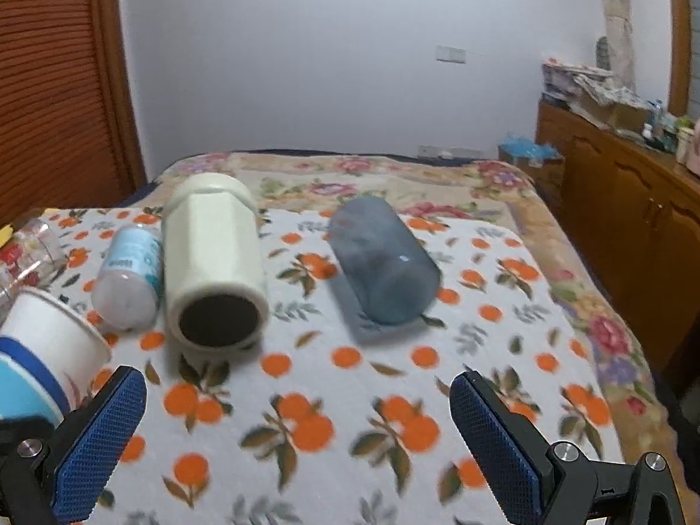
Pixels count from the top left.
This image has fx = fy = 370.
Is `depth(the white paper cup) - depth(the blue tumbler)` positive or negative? Negative.
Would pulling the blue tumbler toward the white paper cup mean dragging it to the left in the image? Yes.
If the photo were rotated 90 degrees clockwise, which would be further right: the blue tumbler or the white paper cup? The blue tumbler.
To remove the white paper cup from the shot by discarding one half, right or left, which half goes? Left.
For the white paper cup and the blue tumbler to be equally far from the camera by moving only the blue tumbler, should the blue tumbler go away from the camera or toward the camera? Toward the camera.
